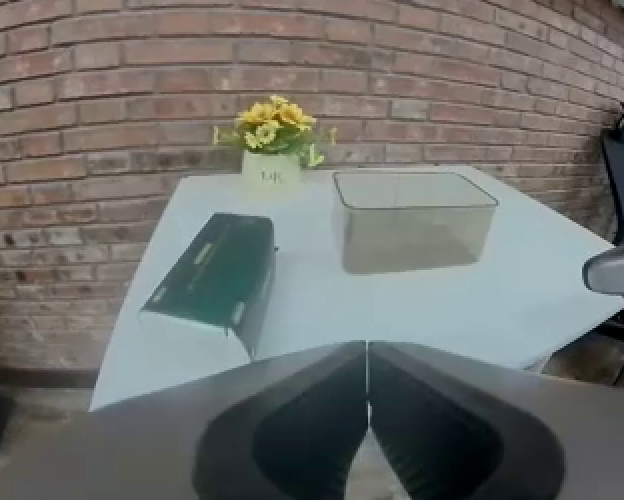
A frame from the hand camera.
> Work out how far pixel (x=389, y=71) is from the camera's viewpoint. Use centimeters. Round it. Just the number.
63
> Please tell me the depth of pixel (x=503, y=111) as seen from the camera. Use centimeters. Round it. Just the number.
73
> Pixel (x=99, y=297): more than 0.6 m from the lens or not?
Yes.
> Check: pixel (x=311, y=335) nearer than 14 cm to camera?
No.
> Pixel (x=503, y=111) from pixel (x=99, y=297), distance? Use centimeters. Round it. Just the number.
131
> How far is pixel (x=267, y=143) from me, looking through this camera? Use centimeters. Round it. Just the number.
55
